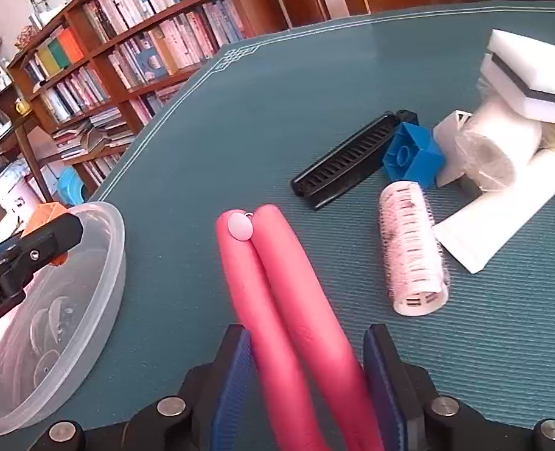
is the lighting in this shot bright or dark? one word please bright
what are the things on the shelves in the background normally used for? they're books, so they're normally used for reading.
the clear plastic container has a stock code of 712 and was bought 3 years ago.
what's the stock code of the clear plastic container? the clear plastic container's stock code is 712.
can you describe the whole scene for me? a dark green-blue surface has a bent pink foam roller in the middle, with a black ribbed piece, a small blue block and some pale items off to the right. a clear plastic container sits at the left edge, and shelves full of books are in the background. dark gripper parts show along the bottom and left of the frame.
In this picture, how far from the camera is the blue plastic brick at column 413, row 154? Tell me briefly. Close to 19.5 centimetres.
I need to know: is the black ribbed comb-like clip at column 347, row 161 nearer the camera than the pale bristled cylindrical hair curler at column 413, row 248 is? Nope.
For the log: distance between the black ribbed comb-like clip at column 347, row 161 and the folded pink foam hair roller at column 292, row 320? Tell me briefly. Estimated: 14.3 centimetres.
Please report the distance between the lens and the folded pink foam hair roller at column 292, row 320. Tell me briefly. Maybe 11.3 centimetres.
